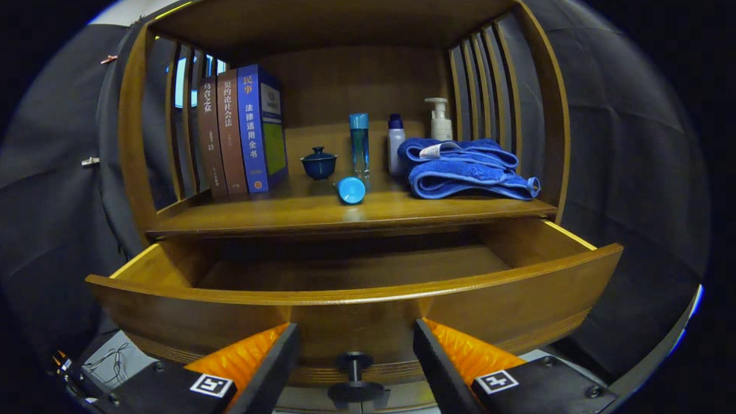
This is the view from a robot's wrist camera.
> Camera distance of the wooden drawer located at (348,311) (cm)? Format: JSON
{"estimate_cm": 12.8}
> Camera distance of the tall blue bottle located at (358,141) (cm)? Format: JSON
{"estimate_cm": 47.2}
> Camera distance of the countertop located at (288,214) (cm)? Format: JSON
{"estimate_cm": 27.7}
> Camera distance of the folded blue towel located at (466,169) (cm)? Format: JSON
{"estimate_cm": 29.1}
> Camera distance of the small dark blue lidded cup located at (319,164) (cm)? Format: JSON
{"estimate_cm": 45.4}
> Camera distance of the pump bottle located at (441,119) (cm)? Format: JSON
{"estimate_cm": 47.5}
